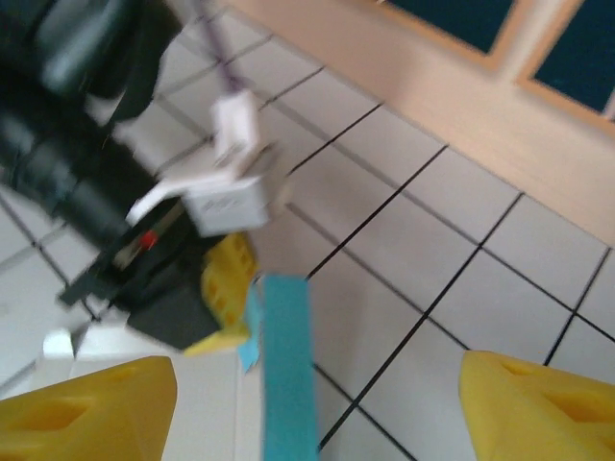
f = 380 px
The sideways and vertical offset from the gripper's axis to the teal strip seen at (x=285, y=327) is 1 cm to the left and 5 cm down.
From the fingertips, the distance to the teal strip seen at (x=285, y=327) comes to 10 cm.
